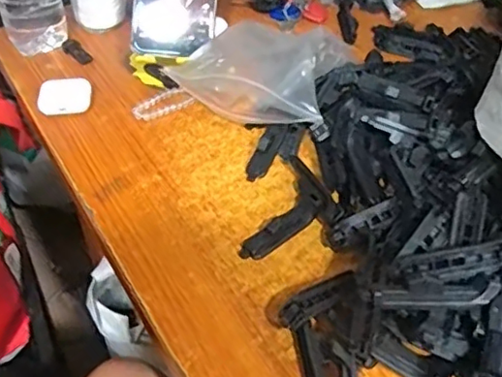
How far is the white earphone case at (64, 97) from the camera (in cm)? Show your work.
Edges: (37, 99), (92, 95)
Real size: about 5.3 cm
Apparent size = sqrt((92 - 37)^2 + (99 - 95)^2) = 55 px
Focal length: about 580 px
Distance from the camera = focal length * real size / apparent size = 580 * 5.3 / 55 = 55.9 cm
